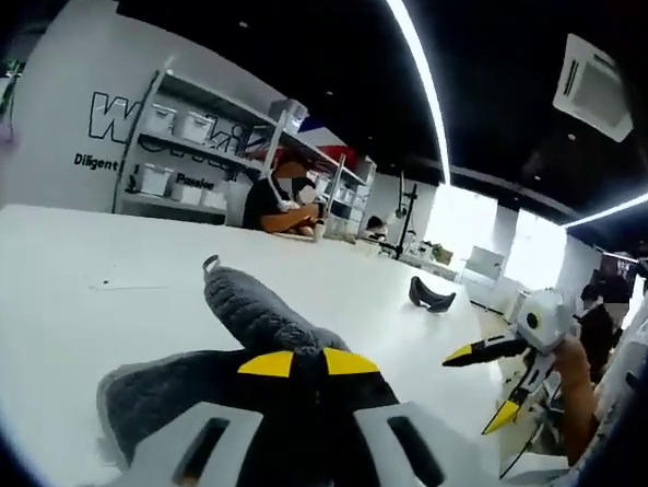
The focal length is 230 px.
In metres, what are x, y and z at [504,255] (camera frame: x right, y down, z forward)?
(4.655, 0.305, 4.584)

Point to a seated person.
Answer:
[280,198]

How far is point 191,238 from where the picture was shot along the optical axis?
0.68 meters

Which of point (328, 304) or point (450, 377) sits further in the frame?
point (328, 304)

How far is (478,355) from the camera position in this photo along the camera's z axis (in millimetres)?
258

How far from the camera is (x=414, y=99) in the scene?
111.82 inches

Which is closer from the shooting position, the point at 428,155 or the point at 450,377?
the point at 450,377

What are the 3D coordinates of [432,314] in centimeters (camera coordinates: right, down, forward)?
(33.7, 21.9, 63.5)

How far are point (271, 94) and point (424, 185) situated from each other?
4.46 m

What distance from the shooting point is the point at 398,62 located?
2151 mm

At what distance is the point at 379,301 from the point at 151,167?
86.58 inches

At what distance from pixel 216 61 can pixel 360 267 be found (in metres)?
3.19

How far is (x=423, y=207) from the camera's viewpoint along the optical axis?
5.60m

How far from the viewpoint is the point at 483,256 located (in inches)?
192.62

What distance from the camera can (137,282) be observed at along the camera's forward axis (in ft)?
0.98

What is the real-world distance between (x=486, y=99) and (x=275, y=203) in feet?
10.11

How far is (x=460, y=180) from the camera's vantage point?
508.0 centimetres

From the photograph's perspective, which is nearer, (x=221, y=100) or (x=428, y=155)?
(x=221, y=100)
